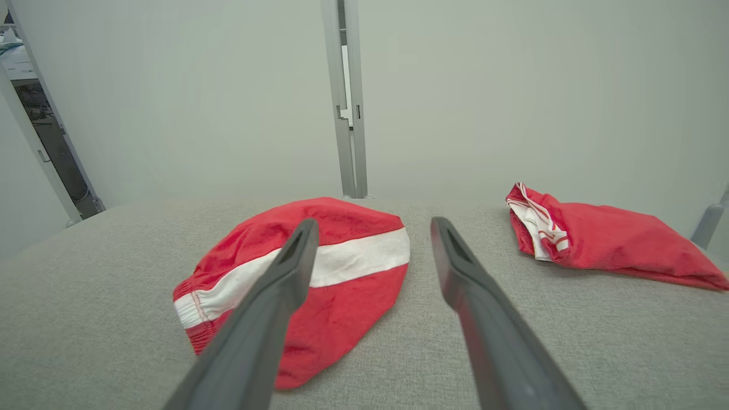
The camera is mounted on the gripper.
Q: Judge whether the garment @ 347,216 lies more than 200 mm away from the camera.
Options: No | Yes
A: Yes
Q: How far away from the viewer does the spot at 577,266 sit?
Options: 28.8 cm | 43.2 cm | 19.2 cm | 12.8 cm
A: 28.8 cm
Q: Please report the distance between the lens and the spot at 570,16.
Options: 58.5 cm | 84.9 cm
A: 58.5 cm
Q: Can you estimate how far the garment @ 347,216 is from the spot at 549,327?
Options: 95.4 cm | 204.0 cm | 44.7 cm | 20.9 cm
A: 20.9 cm
